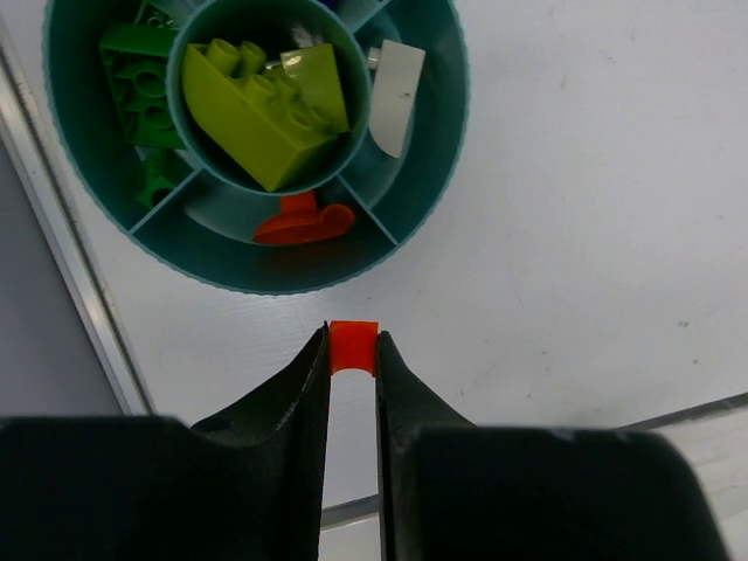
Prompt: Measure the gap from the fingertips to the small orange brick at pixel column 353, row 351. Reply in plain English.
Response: The separation between the fingertips and the small orange brick at pixel column 353, row 351 measures 0.005 metres.

